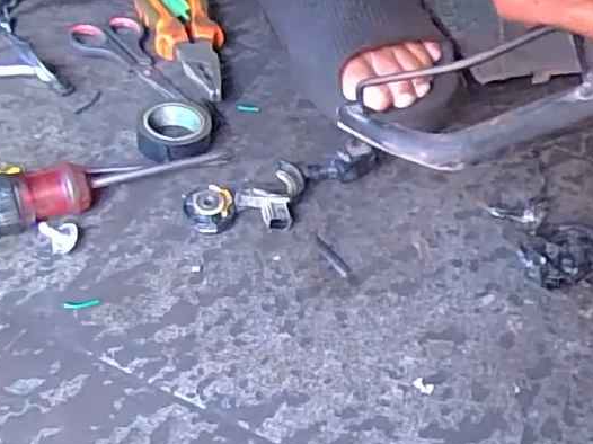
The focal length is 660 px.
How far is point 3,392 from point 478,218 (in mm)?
290

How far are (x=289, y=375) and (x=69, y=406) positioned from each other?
0.10 meters

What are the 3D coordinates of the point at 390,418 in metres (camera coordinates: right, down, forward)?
(0.044, 0.093, 0.314)

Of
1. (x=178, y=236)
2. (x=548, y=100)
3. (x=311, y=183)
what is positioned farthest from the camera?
(x=311, y=183)

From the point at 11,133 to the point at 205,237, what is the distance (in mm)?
150

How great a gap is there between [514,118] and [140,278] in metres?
0.20

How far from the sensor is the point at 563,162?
0.47 m

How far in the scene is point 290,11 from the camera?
533 mm

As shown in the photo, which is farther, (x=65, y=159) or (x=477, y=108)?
(x=477, y=108)

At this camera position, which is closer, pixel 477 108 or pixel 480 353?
pixel 480 353

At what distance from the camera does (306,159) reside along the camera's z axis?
440mm

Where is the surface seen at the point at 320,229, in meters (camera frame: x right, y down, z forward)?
(0.014, 0.004, 0.395)

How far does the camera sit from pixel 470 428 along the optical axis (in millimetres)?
317

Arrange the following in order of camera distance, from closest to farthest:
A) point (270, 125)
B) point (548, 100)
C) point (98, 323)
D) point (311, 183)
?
point (548, 100) < point (98, 323) < point (311, 183) < point (270, 125)

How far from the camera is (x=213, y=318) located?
338 millimetres

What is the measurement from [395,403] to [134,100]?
0.27m

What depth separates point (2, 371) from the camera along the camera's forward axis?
0.30m

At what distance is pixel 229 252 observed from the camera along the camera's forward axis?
0.37 meters

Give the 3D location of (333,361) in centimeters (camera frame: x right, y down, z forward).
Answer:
(1.8, 7.0, 33.2)

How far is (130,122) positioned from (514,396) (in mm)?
289

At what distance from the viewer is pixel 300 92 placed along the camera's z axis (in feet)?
1.59

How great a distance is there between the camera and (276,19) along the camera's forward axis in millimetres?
547

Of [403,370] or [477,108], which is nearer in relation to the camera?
[403,370]
